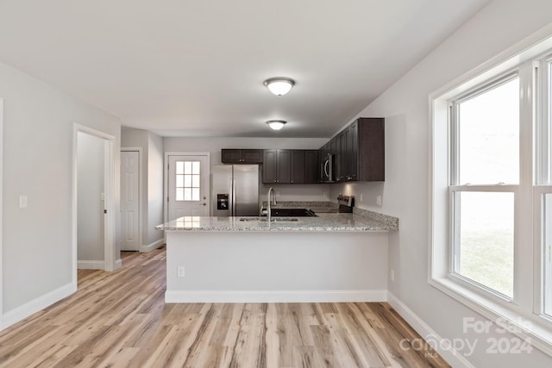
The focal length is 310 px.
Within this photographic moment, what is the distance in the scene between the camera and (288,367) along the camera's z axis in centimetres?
221

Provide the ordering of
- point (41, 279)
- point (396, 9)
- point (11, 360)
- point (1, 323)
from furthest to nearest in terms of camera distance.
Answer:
point (41, 279) → point (1, 323) → point (11, 360) → point (396, 9)

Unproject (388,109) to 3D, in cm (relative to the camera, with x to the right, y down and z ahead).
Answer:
(126, -84, 348)

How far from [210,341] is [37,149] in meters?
2.64

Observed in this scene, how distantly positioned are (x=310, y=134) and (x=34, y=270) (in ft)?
16.5

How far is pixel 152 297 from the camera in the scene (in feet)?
11.8

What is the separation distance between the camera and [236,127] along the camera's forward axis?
576 centimetres

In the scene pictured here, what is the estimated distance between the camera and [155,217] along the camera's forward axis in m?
6.47

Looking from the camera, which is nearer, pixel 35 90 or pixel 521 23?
pixel 521 23

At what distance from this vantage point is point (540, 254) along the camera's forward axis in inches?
63.4

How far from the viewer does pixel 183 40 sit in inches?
92.0

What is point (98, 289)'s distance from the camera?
3926 mm

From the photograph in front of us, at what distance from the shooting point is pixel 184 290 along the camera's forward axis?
347 cm

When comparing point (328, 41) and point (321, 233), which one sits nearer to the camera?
point (328, 41)

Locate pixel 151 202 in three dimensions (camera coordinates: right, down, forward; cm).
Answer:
(-252, 37, 626)

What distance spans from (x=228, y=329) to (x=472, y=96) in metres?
2.75

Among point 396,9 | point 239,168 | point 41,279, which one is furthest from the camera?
point 239,168

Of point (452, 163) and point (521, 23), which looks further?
point (452, 163)

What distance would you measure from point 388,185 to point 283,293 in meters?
1.69

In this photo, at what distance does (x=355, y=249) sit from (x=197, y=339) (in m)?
1.89

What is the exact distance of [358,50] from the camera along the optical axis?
99.5 inches

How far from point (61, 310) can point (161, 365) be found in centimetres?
175

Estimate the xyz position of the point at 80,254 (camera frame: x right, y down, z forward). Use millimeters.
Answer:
(-3115, 1128, 4941)
